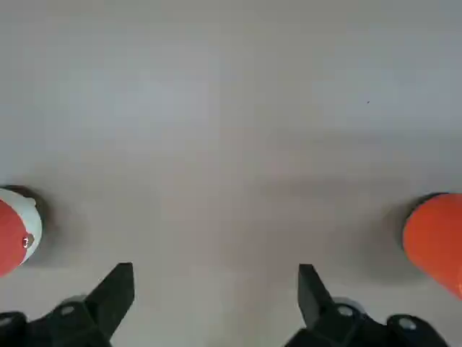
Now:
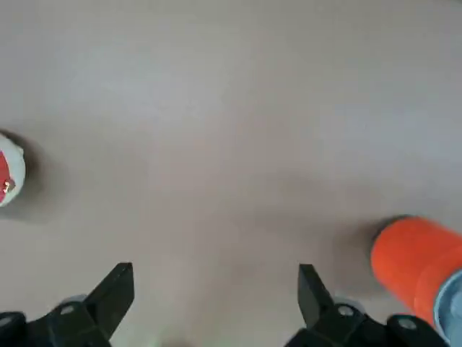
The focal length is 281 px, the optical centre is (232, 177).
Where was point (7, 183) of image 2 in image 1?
[26, 239]
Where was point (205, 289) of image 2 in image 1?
[239, 301]
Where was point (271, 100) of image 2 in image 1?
[270, 101]
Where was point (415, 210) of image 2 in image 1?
[444, 185]
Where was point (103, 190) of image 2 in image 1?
[120, 224]
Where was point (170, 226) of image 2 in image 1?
[193, 247]
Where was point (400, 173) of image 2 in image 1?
[421, 149]
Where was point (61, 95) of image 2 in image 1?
[59, 139]
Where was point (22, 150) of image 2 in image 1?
[33, 200]
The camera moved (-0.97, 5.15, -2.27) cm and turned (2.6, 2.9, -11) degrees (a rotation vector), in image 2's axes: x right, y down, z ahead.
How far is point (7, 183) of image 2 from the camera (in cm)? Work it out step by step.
Match in image 1: (26, 239)
Lens distortion: small
Corrected for the turn = (26, 239) rotated by (-2.6, -2.9, 11) degrees = (-8, 211)
Disparity in y = 211 - 183 = 28 px
Pixels from centre = 211 - 177 = 34 px
Depth = (focal length · move down - pixels from centre · move ahead) / disparity = (281 · 5.15 - 34 · (-2.27)) / 28 = (1447.15 - (-77.18)) / 28 = 1524.33 / 28 = 54.4 cm
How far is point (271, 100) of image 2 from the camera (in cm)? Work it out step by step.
Match in image 1: (270, 101)
Lens distortion: small
Corrected for the turn = (270, 101) rotated by (-2.6, -2.9, 11) degrees = (268, 122)
Disparity in y = 122 - 100 = 22 px
Pixels from centre = 122 - 177 = -55 px
Depth = (focal length · move down - pixels from centre · move ahead) / disparity = (281 · 5.15 - (-55) · (-2.27)) / 22 = (1447.15 - 124.85) / 22 = 1322.3 / 22 = 60.1 cm
